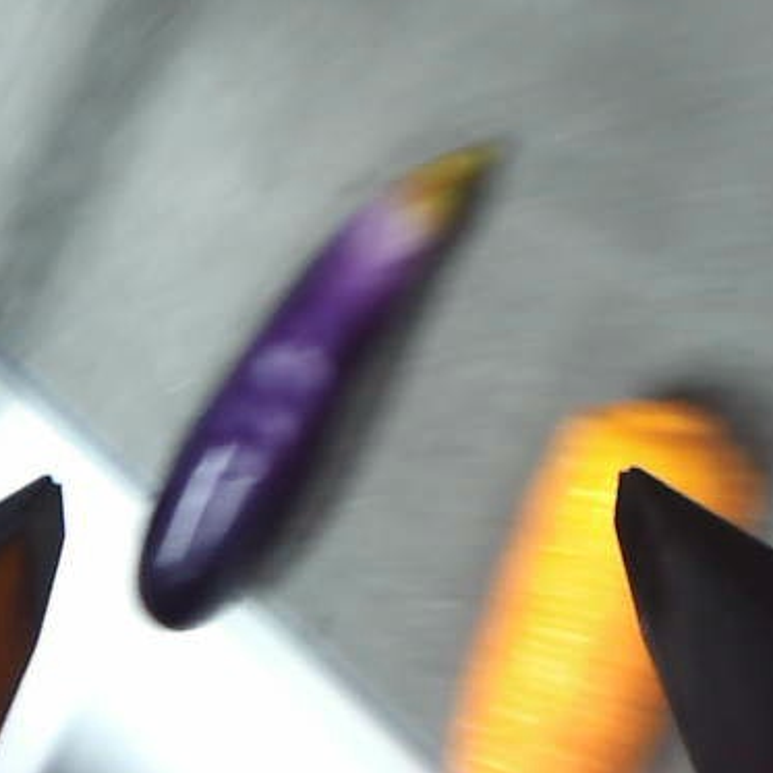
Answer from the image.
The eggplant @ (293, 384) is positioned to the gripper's left.
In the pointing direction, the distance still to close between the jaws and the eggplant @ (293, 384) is 16.9cm.
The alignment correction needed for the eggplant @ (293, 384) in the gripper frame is 1.6cm to the left and 7.2cm down.
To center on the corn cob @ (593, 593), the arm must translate right.
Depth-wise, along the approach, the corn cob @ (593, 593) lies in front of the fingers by 8.6cm.
